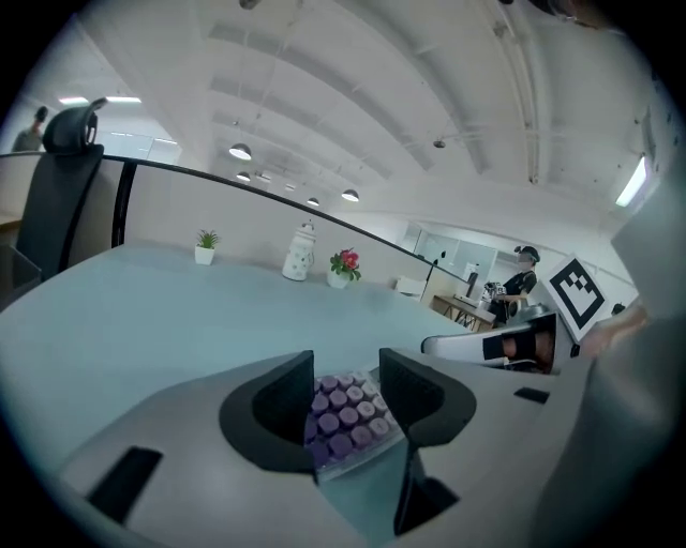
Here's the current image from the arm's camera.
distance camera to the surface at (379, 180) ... 4.85 m.
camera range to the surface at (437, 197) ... 3.70 m.
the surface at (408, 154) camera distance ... 3.31 m.
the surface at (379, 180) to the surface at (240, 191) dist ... 5.42 m.
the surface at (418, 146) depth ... 2.95 m.
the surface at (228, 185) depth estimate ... 0.41 m.
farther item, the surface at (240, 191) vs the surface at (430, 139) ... The surface at (430, 139).
